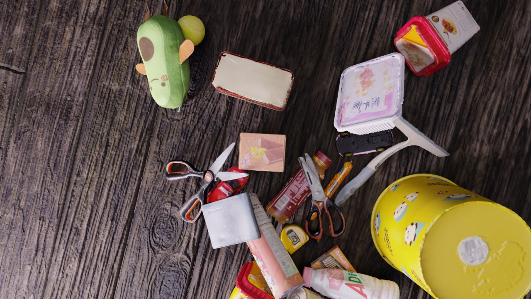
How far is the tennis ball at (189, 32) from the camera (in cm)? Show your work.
Edges: (184, 15), (198, 45)
Actual size ≈ 7.1 cm
Apparent size = √((198 − 184)² + (45 − 15)²) = 33 px
Focal length ≈ 380 px
Distance = focal length × actual size ÷ apparent size = 380 × 7.1 ÷ 33 = 81.8 cm
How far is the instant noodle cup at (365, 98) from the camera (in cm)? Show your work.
Edges: (368, 60), (368, 133)
Actual size ≈ 15.0 cm
Apparent size = 133 − 60 = 73 px
Distance = focal length × actual size ÷ apparent size = 380 × 15.0 ÷ 73 = 78.1 cm
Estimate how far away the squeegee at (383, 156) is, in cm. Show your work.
Edges: (334, 203), (447, 151)
Actual size ≈ 26.2 cm
Apparent size = √((447 − 334)² + (203 − 151)²) = 124 px
Distance = focal length × actual size ÷ apparent size = 380 × 26.2 ÷ 124 = 80.3 cm
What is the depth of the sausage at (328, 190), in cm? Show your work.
Edges: (351, 161), (310, 218)
Actual size ≈ 15.7 cm
Apparent size = √((351 − 310)² + (218 − 161)²) = 70 px
Distance = focal length × actual size ÷ apparent size = 380 × 15.7 ÷ 70 = 85.2 cm
